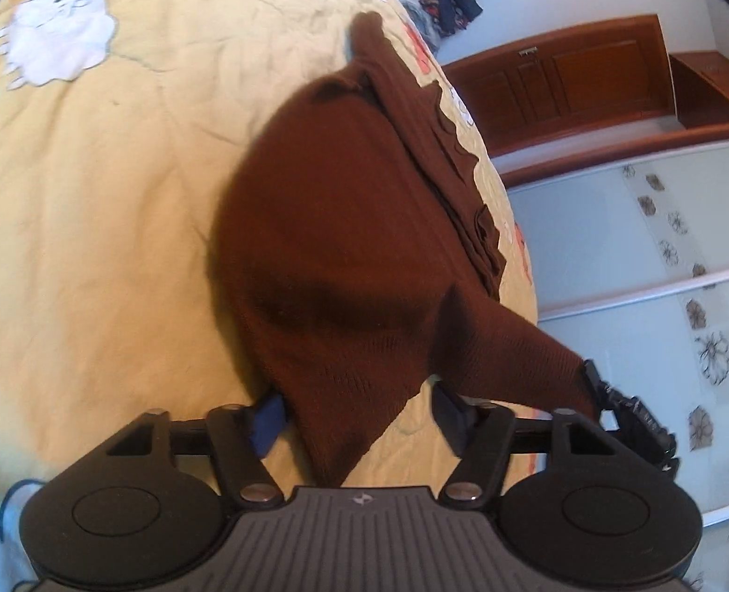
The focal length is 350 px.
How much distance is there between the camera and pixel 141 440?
0.075m

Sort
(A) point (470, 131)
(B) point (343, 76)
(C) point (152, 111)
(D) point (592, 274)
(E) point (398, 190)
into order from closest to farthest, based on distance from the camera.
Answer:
(C) point (152, 111) < (B) point (343, 76) < (E) point (398, 190) < (A) point (470, 131) < (D) point (592, 274)

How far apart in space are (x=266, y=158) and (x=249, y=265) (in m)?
0.061

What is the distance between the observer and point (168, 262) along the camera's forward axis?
0.115 meters

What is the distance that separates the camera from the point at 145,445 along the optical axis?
7.4 cm

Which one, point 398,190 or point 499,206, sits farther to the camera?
point 499,206

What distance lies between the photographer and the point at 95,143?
9.1 cm

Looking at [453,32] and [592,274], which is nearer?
[592,274]

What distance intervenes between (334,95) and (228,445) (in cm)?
23.7

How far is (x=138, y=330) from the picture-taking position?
0.333 ft

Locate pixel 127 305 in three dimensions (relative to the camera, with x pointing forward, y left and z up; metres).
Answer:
(0.099, 0.080, -0.003)

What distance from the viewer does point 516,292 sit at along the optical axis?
2.210ft

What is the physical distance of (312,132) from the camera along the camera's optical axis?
0.649 feet

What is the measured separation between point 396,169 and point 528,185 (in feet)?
5.034

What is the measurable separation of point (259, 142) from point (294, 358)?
11.0 centimetres

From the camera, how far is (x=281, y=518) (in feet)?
0.168

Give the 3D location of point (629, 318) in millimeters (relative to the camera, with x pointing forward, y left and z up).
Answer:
(926, -888, -67)
